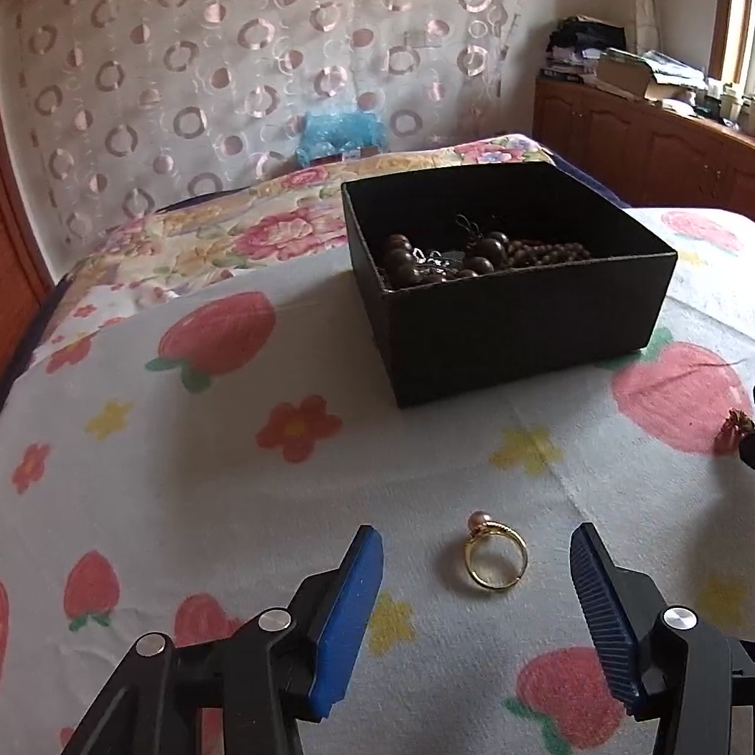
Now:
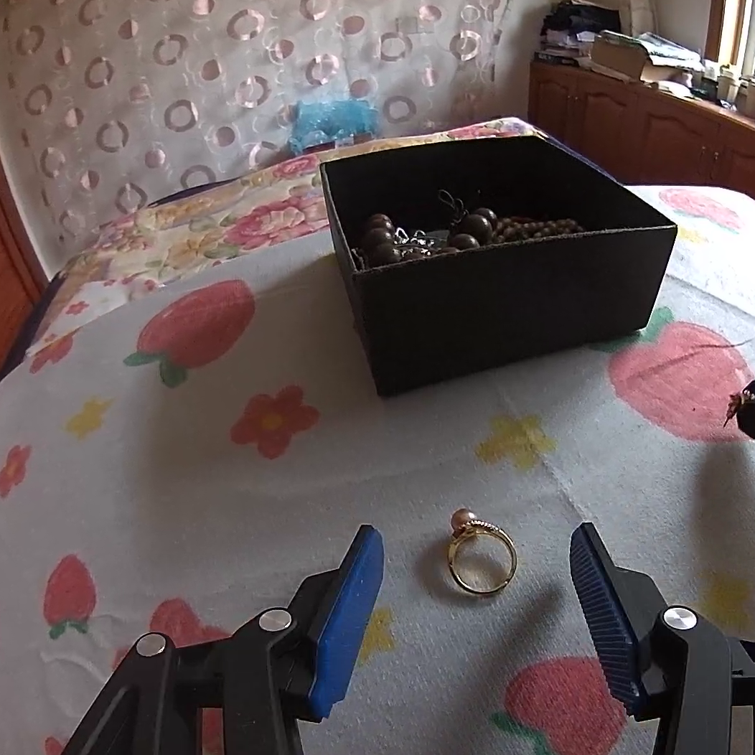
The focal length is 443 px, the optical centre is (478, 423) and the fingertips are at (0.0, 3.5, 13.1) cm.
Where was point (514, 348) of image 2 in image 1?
[525, 365]
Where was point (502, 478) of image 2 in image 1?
[514, 483]
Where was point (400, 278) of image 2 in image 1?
[423, 299]
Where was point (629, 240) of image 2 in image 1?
[632, 267]
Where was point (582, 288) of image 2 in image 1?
[588, 310]
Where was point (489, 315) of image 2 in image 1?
[503, 334]
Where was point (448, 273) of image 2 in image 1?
[467, 295]
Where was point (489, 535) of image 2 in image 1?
[501, 535]
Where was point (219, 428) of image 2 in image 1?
[244, 433]
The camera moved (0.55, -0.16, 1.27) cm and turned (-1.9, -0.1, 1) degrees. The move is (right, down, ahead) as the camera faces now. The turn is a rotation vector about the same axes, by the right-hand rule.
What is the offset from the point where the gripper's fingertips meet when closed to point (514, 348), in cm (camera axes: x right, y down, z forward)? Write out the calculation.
In image 1: (525, 365)
Lens distortion: small
Corrected for the turn = (525, 365) rotated by (1.9, 0.1, -1) degrees = (525, 349)
Disparity in x = 525 - 514 = 11 px
Pixels from centre = 525 - 478 = 47 px
Depth = (focal length × move right - pixels from centre × move ahead) / disparity = (443 × 0.55 - 47 × 1.27) / 11 = (243.65 - 59.69) / 11 = 183.96 / 11 = 16.7 cm
Right of the camera = (x - centre x) × depth / focal length = (514 - 478) × 16.7 / 443 = 1.4 cm
Down from the camera = (y - centre y) × depth / focal length = (348 - 423) × 16.7 / 443 = -2.8 cm
Offset = (right, down, depth) - fingertips = (1.4, -2.8, 16.7) - (0.0, 3.5, 13.1) = (1.4, -6.3, 3.6) cm
Between the fingers? no
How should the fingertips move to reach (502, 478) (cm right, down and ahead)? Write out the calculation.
In image 1: (514, 483)
Lens distortion: small
Corrected for the turn = (514, 483) rotated by (1.9, 0.1, -1) degrees = (516, 467)
Disparity in x = 516 - 502 = 14 px
Pixels from centre = 516 - 478 = 38 px
Depth = (focal length × move right - pixels from centre × move ahead) / disparity = (443 × 0.55 - 38 × 1.27) / 14 = (243.65 - 48.26) / 14 = 195.39 / 14 = 14.0 cm
Right of the camera = (x - centre x) × depth / focal length = (502 - 478) × 14.0 / 443 = 0.8 cm
Down from the camera = (y - centre y) × depth / focal length = (478 - 423) × 14.0 / 443 = 1.7 cm
Offset = (right, down, depth) - fingertips = (0.8, 1.7, 14.0) - (0.0, 3.5, 13.1) = (0.8, -1.8, 0.9) cm
Between the fingers? maybe
